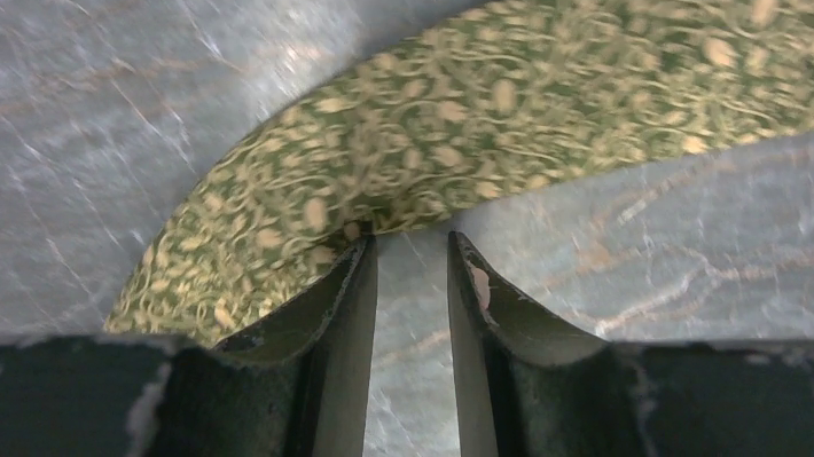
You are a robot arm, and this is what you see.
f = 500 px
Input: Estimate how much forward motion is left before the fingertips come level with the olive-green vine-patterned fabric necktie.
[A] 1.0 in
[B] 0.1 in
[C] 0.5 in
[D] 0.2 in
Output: A
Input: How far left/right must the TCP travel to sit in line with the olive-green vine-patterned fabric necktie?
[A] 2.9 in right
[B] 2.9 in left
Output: A
